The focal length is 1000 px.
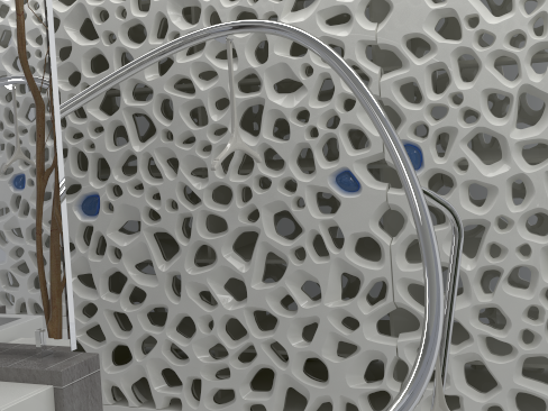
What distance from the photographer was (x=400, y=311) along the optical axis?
5.29 meters

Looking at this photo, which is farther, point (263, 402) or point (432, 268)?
point (263, 402)

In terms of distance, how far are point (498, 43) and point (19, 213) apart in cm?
251

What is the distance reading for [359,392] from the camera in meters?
5.00

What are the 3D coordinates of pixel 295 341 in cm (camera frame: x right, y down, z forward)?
(11, 68, 512)

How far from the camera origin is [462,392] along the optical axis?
480 centimetres

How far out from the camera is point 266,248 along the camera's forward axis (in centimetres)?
513

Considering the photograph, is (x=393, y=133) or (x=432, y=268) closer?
(x=432, y=268)

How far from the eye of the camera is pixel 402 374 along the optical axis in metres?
5.29

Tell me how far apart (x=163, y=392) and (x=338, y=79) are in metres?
1.95

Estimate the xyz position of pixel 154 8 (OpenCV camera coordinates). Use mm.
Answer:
(-631, -1042, 5183)

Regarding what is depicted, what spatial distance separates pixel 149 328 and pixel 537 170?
2.21 m

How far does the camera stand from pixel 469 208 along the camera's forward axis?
470 centimetres

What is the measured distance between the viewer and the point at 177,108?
205 inches

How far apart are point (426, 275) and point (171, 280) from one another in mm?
2338

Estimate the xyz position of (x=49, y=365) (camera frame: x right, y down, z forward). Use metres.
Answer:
(-0.64, 0.45, 2.83)

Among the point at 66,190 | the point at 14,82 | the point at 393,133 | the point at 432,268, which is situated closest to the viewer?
the point at 14,82

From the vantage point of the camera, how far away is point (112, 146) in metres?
5.42

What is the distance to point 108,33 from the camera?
5.35 meters

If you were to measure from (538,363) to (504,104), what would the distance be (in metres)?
1.54

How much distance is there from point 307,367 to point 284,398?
964mm

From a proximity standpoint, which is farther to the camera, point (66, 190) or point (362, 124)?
point (66, 190)

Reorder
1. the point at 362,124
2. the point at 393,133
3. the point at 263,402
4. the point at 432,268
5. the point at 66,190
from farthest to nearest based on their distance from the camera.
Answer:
the point at 66,190 → the point at 263,402 → the point at 362,124 → the point at 393,133 → the point at 432,268
